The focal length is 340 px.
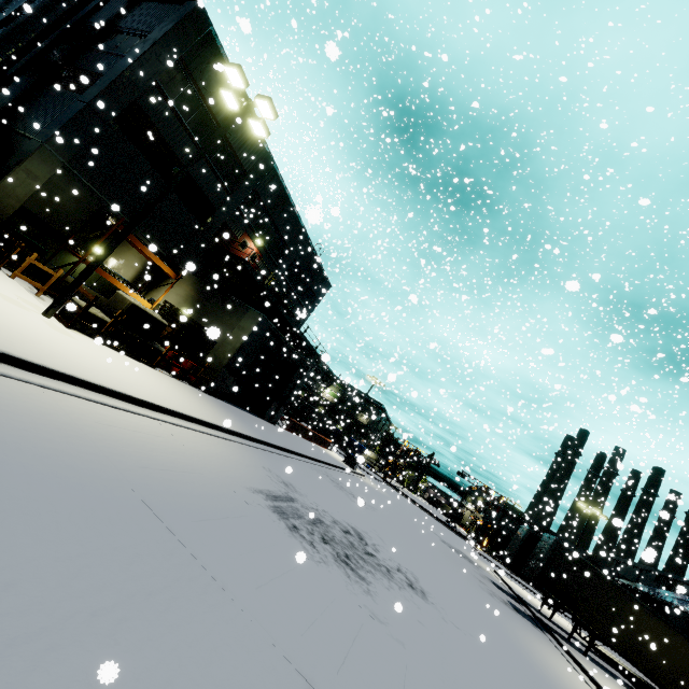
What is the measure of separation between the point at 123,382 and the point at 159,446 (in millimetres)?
2767

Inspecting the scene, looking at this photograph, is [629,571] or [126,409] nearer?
[126,409]

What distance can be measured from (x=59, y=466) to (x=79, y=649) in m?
2.60

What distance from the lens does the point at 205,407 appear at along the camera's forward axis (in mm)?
13414

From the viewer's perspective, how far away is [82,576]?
3102mm

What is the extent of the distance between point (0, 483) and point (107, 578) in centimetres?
149

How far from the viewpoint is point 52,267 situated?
16.6m

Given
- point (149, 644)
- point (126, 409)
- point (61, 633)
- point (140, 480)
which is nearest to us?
point (61, 633)

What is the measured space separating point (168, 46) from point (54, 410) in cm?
1867

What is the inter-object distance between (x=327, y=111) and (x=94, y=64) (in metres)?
19.1

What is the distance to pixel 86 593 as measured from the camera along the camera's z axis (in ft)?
9.75

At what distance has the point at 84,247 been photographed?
17.3m

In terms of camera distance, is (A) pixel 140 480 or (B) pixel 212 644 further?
(A) pixel 140 480

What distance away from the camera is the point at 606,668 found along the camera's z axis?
1897cm

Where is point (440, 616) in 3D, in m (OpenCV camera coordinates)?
(2.52, 7.12, 9.02)

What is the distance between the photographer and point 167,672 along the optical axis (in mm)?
2783

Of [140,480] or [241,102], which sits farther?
[241,102]

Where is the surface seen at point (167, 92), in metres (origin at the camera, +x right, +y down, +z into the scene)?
(-8.88, -12.66, 17.28)

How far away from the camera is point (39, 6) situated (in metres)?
16.1

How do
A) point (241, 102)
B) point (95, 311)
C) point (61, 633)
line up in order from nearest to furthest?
point (61, 633) < point (95, 311) < point (241, 102)

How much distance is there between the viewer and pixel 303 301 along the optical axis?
3600cm

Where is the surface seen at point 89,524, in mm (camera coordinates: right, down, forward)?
(-2779, 1968, 3760)

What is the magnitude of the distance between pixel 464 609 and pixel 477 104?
1494cm
